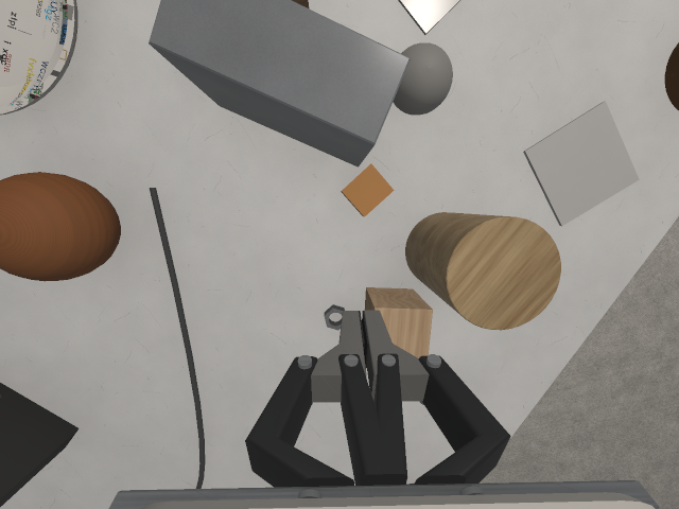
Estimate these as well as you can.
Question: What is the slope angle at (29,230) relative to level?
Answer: 23°.

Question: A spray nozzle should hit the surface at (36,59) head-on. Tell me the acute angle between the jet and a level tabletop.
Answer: 90°.

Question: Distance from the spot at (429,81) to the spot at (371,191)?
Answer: 7.3 cm.

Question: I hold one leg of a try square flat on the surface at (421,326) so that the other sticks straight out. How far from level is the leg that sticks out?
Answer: 90°.

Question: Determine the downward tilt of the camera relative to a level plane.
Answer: 80°.

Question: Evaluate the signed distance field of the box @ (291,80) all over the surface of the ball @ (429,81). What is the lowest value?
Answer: 0.6 cm.

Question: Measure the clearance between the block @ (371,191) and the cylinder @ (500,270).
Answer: 3.2 cm.

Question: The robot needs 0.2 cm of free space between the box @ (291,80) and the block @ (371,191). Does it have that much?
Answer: Yes.

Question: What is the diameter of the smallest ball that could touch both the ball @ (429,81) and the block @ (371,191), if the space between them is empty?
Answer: 3.8 cm.

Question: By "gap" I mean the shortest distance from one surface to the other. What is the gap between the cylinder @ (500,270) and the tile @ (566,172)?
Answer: 5.7 cm.

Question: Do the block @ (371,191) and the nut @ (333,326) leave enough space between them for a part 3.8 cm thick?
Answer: Yes.

